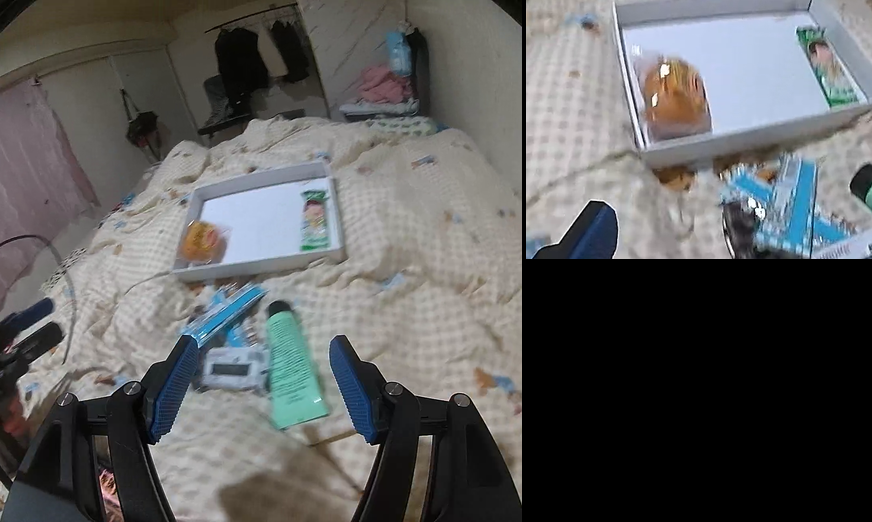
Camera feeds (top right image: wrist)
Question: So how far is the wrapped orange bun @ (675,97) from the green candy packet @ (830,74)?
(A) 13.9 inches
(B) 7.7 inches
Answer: (B)

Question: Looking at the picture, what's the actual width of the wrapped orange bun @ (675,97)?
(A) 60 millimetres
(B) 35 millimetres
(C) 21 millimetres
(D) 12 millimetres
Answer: (A)

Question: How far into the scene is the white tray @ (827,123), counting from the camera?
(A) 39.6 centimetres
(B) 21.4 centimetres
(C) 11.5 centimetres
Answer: (A)

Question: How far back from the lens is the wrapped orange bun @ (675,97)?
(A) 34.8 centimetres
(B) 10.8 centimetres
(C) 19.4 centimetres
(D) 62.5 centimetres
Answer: (A)

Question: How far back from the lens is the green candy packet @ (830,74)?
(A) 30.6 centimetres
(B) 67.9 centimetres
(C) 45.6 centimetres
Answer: (C)

